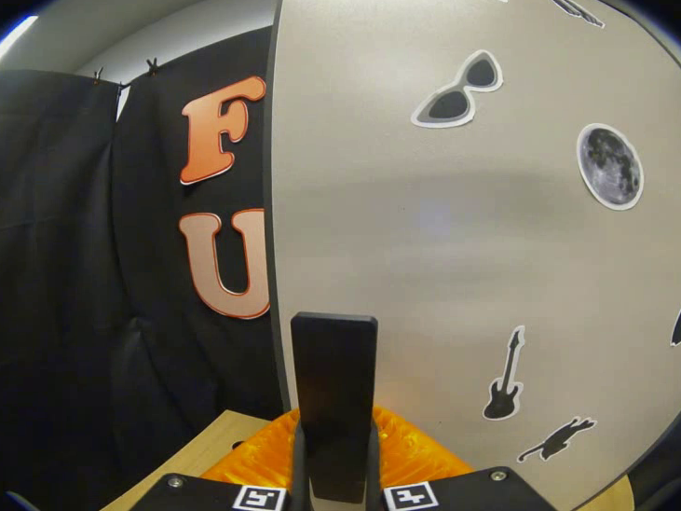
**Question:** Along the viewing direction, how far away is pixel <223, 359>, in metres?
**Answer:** Pixel <223, 359> sits about 0.663 m away.

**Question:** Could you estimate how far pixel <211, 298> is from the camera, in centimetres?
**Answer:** Pixel <211, 298> sits about 62.3 cm away.

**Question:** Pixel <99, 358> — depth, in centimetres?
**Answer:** It's 66.8 cm away.

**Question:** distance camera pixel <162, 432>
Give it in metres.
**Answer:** It's roughly 0.769 m from the lens.

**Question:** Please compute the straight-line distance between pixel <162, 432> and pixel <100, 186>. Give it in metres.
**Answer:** It's about 0.967 m.

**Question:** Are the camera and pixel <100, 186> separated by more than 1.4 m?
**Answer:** no

